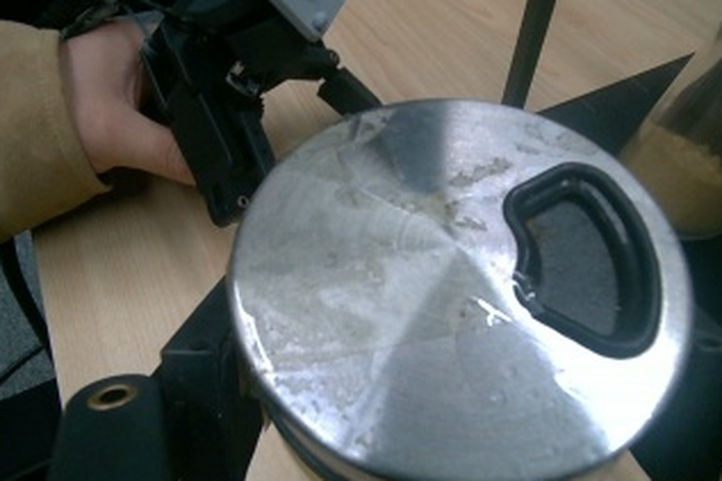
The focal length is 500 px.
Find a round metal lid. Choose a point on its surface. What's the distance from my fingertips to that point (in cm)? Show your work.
Where the fingertips would meet: at (418, 284), depth: about 11.2 cm
Round metal lid: at (442, 397), depth: about 6.3 cm
Forward = object depth - fingertip depth = 6.3 - 11.2 = -4.9 cm
Right of the fingertips: about -0.1 cm
Down from the fingertips: about 1.1 cm
Straight-line distance = sqrt(forward^2 + right^2 + down^2) = sqrt((-4.9)^2 + (-0.1)^2 + 1.1^2) = 5.0 cm
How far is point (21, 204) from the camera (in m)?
0.216
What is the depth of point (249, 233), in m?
0.076
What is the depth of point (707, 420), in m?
0.074
